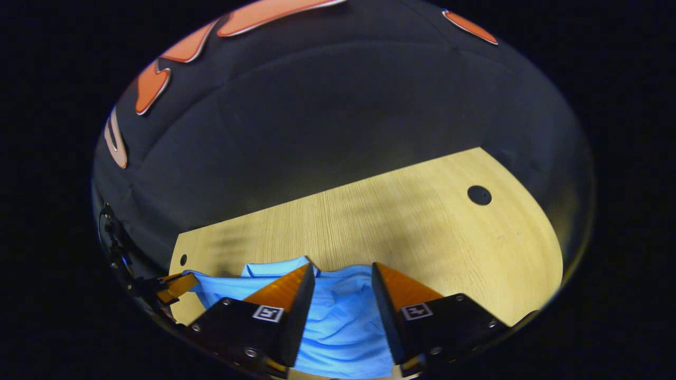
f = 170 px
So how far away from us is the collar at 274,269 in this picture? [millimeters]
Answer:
Looks like 258 mm.
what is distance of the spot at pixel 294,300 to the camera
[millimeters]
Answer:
85 mm.
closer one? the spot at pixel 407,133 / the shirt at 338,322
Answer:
The shirt at 338,322 is nearer.
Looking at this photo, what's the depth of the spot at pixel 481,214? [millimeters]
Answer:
219 mm.
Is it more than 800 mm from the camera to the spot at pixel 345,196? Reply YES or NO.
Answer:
NO
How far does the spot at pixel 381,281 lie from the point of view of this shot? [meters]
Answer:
That's 0.109 m.
